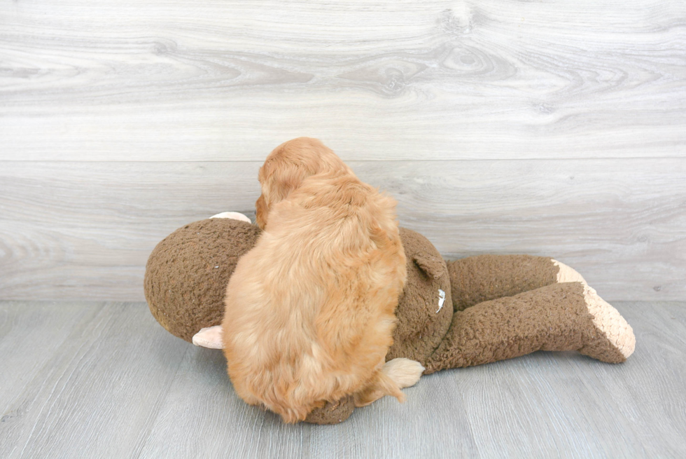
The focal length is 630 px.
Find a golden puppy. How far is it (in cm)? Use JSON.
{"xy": [316, 289], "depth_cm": 59.5}
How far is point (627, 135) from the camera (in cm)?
80.9
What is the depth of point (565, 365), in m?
0.738
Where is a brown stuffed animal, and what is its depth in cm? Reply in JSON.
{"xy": [425, 307], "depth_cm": 70.7}
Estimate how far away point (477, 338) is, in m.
0.722
